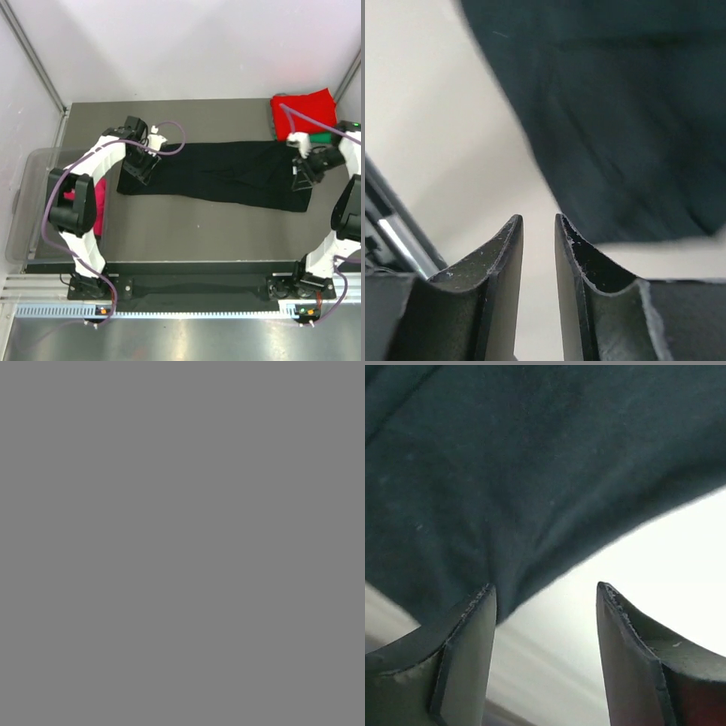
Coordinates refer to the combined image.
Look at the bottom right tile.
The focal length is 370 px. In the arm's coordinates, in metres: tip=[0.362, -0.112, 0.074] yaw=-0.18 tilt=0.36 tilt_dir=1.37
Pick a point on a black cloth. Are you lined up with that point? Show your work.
Black cloth: pixel (519, 441)
Where the gripper would land: (544, 533)
Gap right in the image ≈ -0.012 m
Gap up in the image ≈ 0.050 m
Image right, in the arm's axes = (cos(yaw), sin(yaw)) = (cos(-0.18), sin(-0.18)) = (0.984, -0.179)
Image up, in the arm's axes = (-sin(yaw), cos(yaw)) = (0.179, 0.984)
Move = gap right × image right + gap up × image up = -0.012 × (0.984, -0.179) + 0.050 × (0.179, 0.984) = (-0.003, 0.051) m
Goal = tip + move = (0.362, -0.112) + (-0.003, 0.051) = (0.359, -0.061) m
Distance to move = √((-0.003)² + 0.051²) = 0.051 m
Lined up (within 0.02 m)? 0.051 ≥ 0.02, so no
